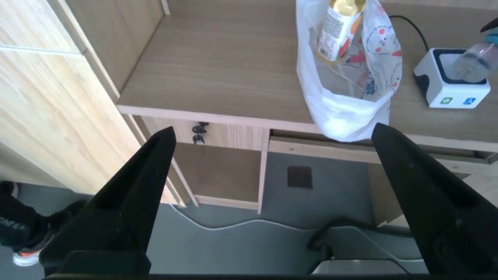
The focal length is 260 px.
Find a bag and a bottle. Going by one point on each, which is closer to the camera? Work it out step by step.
Bag: at (350, 89), depth ≈ 54.3 cm
Bottle: at (343, 18), depth ≈ 49.1 cm
Comparison: 49.1 < 54.3
Closer to the camera: bottle
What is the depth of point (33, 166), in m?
0.945
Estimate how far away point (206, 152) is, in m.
1.129
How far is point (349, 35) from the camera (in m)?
0.527
